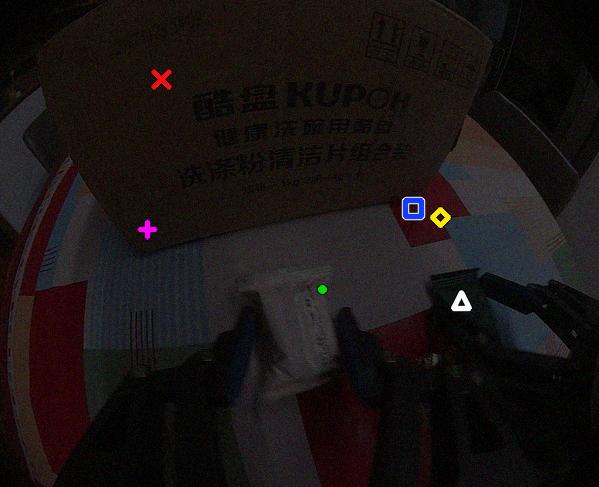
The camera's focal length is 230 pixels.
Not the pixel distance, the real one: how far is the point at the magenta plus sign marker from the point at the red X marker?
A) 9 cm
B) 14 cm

A

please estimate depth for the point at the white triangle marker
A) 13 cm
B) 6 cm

A

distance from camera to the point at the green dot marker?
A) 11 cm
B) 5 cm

A

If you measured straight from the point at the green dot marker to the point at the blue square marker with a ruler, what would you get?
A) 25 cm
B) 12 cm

B

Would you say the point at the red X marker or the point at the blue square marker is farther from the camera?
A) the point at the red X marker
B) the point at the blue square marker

B

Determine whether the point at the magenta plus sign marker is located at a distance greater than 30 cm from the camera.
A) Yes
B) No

B

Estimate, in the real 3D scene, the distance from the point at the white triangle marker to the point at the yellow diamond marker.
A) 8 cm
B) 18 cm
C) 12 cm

A

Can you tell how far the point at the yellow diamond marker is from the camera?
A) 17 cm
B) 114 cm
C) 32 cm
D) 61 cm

A

